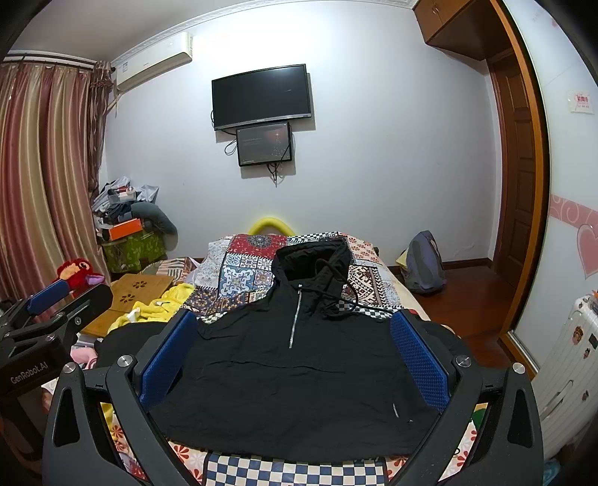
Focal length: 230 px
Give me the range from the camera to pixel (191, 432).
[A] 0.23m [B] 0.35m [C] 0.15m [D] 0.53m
A
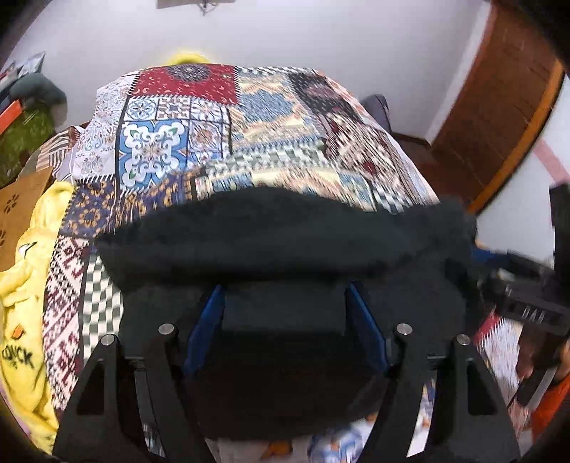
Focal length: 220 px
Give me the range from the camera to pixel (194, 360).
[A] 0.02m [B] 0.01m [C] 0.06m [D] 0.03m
C
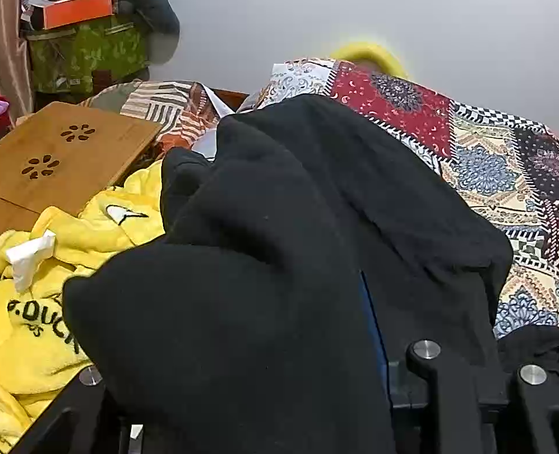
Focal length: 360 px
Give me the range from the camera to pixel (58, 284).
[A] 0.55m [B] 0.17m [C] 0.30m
C
